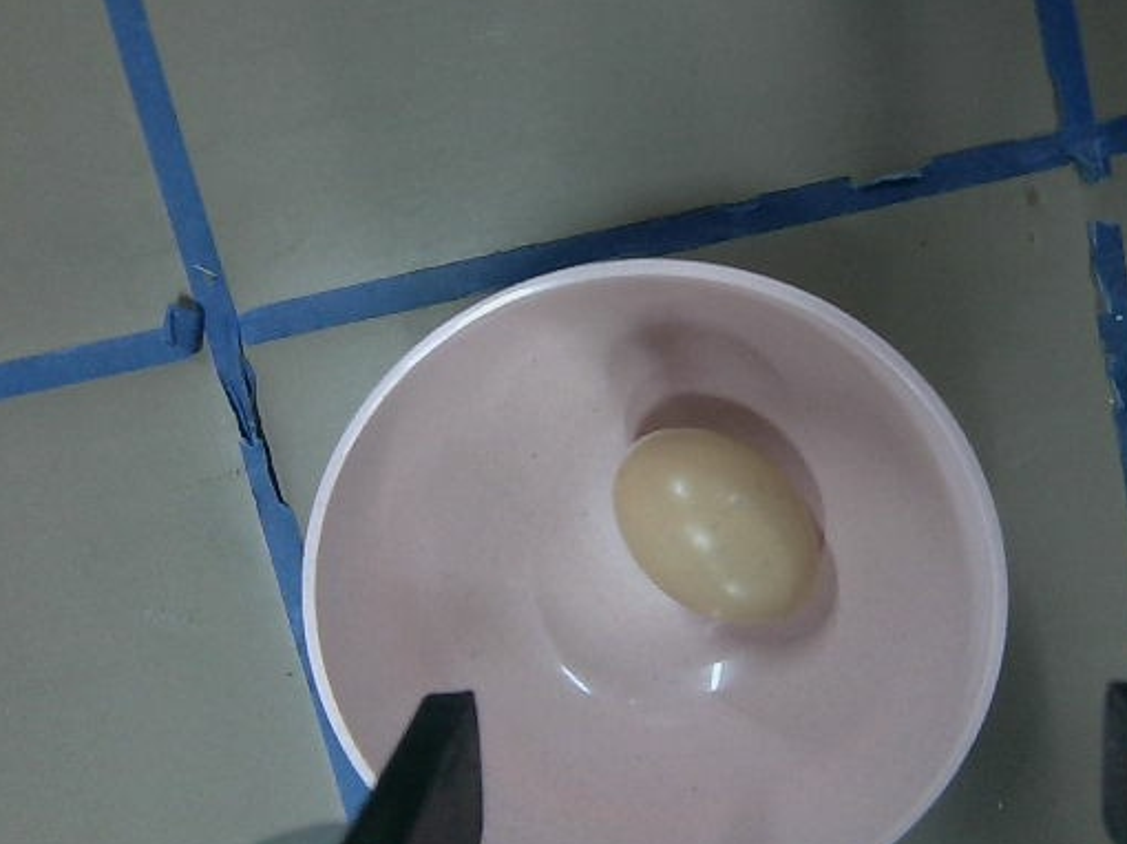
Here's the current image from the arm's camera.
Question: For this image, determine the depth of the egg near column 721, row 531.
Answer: approx. 0.245 meters

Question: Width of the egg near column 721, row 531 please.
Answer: approx. 0.055 meters

